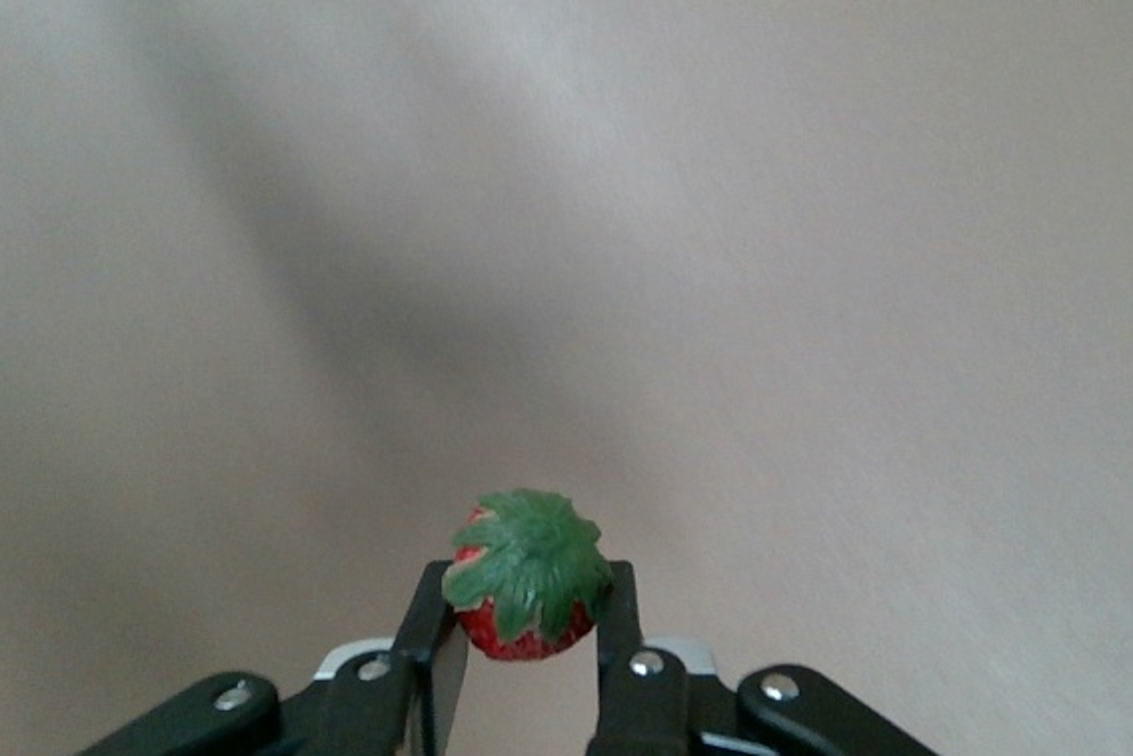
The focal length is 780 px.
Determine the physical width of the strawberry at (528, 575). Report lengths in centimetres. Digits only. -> 3.1
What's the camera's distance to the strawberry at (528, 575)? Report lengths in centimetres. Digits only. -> 13.8
